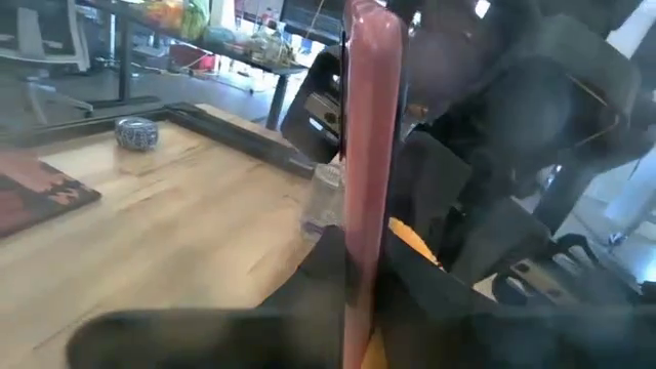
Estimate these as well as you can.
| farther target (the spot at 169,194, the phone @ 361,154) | spot at 169,194 |
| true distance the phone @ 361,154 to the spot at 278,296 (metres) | 0.032 |
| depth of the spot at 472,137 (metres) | 0.169 |
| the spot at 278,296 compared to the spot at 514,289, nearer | spot at 278,296 |
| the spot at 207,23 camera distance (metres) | 2.279 |
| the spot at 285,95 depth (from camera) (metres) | 2.714 |
